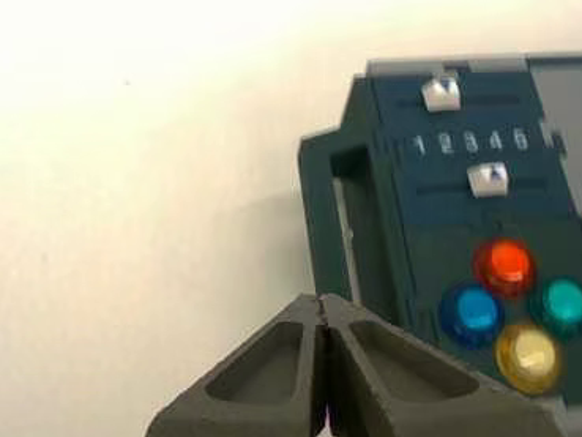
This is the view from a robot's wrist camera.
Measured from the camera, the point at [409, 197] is 38.0 centimetres away.
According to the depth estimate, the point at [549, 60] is 43.2 centimetres from the camera.
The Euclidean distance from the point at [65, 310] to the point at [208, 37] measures 23.2 centimetres.
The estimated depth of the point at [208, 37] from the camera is 51.8 centimetres.
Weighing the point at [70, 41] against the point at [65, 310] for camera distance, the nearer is the point at [65, 310].
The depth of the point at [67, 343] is 41.1 centimetres.
